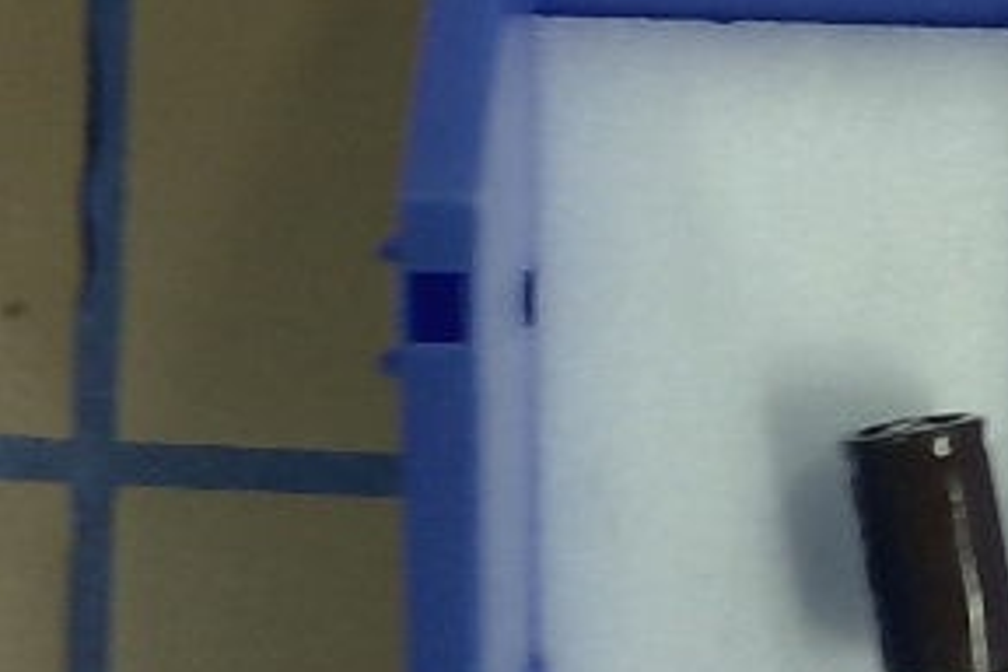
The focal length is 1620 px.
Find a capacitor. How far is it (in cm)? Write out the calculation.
Position in the image: (936, 558)
Edge pixels: (867, 563), (1001, 540)
Size in the image = √((1001 - 867)² + (563 - 540)²) = 136 px
True size ≈ 2.8 cm
Distance from the camera = focal length · true size / size in the image = 1620 · 2.8 / 136 = 33.4 cm
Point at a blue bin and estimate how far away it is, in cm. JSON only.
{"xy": [449, 393], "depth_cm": 24.6}
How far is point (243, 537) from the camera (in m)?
0.358
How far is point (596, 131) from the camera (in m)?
0.354
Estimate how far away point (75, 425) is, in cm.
35.5
